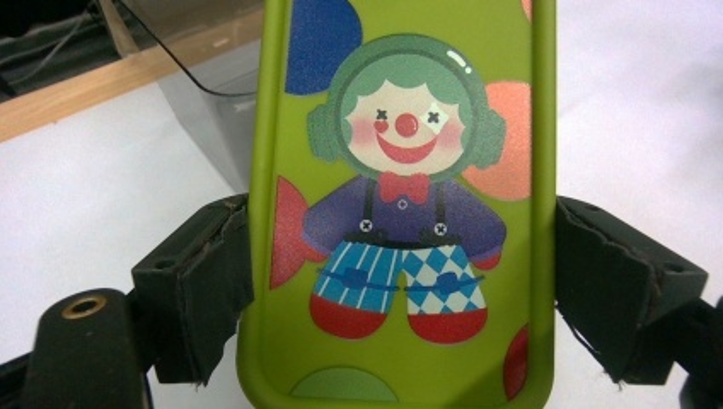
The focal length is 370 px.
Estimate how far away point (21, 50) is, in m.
1.57
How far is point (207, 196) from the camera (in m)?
0.24
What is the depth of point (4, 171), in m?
0.26
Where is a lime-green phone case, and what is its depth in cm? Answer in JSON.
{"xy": [398, 319], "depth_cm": 8.4}
